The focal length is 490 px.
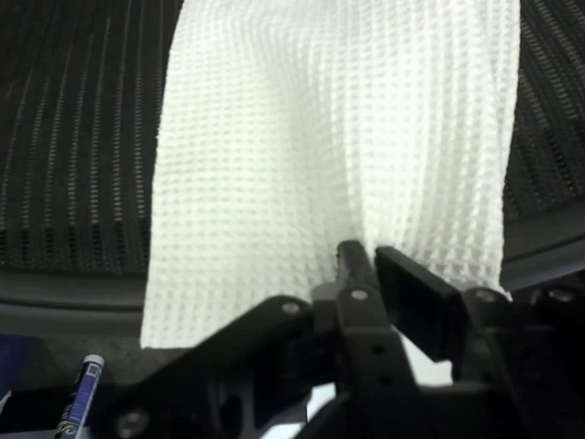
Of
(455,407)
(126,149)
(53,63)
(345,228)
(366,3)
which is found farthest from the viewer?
(53,63)

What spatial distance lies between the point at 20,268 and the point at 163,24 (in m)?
0.170

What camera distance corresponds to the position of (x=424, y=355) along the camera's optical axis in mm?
132

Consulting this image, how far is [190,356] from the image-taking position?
0.337 ft

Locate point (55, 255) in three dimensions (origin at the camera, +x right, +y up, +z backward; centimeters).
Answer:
(-9.4, -1.4, -19.3)

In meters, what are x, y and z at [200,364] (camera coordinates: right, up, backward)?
(-0.019, -0.030, -0.100)

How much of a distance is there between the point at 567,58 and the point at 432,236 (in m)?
0.104

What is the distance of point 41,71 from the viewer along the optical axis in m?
0.270

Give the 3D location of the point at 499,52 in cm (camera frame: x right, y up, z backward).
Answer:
(7.6, 6.1, -18.2)

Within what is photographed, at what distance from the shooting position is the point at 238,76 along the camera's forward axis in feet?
0.676

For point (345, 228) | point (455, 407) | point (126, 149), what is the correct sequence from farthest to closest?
point (126, 149) > point (345, 228) > point (455, 407)

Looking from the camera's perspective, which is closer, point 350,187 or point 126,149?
point 350,187

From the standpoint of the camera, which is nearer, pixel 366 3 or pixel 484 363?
pixel 484 363

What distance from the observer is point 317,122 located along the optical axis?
181 mm

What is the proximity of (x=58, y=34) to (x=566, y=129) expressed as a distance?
0.896 ft

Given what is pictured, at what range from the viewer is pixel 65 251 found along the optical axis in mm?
195

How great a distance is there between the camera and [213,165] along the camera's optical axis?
190 mm

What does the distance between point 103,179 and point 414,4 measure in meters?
0.151

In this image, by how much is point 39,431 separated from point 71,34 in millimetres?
1326

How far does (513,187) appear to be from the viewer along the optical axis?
0.591ft

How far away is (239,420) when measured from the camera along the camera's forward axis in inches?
4.03

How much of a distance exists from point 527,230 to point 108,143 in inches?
7.36

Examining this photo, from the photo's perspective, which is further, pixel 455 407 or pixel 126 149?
pixel 126 149
